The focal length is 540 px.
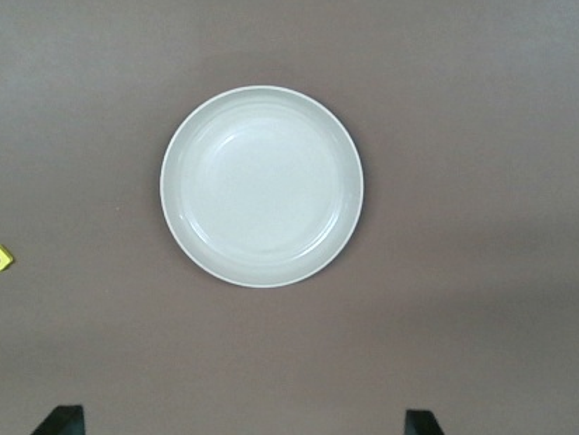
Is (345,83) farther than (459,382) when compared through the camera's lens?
No

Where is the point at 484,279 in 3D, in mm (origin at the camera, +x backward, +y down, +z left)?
(-572, 66, -205)

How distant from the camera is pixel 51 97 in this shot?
0.542 m

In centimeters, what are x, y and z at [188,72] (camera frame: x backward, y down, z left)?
(-53.7, -14.4, 10.0)

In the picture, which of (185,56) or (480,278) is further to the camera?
(480,278)

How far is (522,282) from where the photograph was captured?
572 mm

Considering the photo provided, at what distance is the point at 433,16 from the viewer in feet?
1.734

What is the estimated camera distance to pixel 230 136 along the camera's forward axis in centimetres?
54.3

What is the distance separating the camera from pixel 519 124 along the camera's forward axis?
54.6 cm

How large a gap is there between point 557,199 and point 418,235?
0.147m

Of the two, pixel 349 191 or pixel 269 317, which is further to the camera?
pixel 269 317

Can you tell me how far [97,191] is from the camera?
1.829ft

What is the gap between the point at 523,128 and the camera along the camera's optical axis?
21.51 inches

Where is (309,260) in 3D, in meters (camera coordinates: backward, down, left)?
(-0.556, 0.044, -0.020)

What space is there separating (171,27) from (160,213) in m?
0.186

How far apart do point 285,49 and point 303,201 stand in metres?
0.151

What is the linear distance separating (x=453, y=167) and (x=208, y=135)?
25.0 cm

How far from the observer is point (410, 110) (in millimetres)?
544

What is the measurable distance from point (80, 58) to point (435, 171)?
14.66 inches

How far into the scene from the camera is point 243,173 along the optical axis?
55.0 centimetres

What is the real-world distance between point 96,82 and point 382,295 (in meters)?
0.365
